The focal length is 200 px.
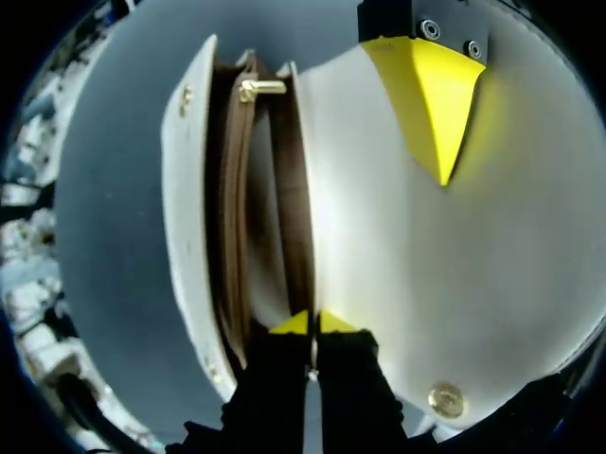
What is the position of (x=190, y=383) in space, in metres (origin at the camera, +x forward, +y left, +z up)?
(0.166, 0.153, -0.185)

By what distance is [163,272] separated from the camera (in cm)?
16.1

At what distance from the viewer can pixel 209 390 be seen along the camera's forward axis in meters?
0.175

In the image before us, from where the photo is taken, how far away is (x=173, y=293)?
0.165 m

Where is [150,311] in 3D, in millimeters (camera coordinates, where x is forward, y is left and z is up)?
(153, 175, -82)

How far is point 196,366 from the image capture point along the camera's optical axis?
17.1 centimetres

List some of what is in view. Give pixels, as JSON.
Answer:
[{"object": "gold clasp", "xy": [259, 91]}]

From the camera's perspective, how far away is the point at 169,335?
16.1cm

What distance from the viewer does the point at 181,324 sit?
16.7cm

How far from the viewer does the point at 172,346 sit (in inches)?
6.37

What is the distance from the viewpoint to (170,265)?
0.163 meters
